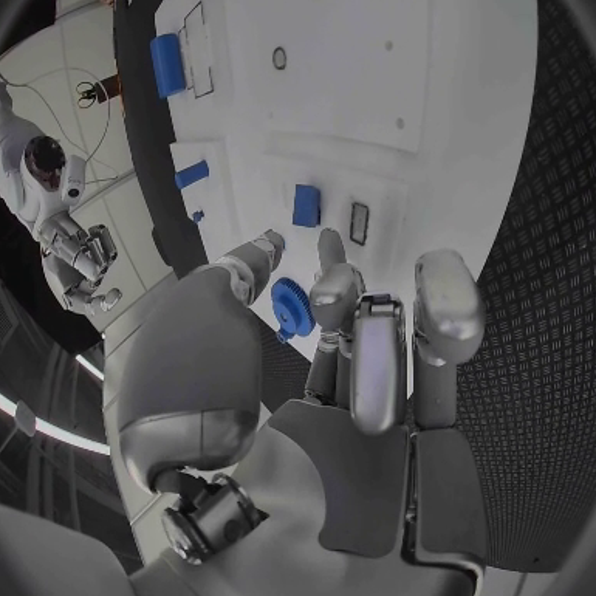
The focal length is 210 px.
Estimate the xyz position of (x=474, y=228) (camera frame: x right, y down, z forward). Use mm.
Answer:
(96, -29, 88)

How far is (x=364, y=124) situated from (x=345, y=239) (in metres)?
0.06

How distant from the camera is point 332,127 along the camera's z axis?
110mm

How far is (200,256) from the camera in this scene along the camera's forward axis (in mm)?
433

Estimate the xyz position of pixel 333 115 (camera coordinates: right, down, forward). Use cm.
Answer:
(2.1, -8.6, 10.5)

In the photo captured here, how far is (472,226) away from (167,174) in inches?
20.05

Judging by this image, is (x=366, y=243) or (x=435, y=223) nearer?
(x=435, y=223)

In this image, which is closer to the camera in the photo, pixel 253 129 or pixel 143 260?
pixel 253 129

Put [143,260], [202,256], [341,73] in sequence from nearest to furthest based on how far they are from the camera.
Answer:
[341,73] → [202,256] → [143,260]

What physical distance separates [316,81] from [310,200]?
0.06 m

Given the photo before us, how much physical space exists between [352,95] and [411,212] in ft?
0.21

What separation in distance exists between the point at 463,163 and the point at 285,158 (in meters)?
0.12

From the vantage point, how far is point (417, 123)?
3.13 inches

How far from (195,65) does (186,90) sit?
76 mm

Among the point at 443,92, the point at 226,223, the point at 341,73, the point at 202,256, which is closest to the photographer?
the point at 443,92

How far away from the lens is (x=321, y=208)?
147mm

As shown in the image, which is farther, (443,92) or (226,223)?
(226,223)

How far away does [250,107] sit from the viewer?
0.15 metres

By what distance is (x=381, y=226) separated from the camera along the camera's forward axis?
0.400 feet

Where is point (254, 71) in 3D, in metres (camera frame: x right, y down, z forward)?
(-0.035, -0.143, 0.128)

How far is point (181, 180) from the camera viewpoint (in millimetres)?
197

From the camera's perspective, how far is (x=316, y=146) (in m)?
0.13

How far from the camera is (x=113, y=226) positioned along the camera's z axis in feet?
3.63
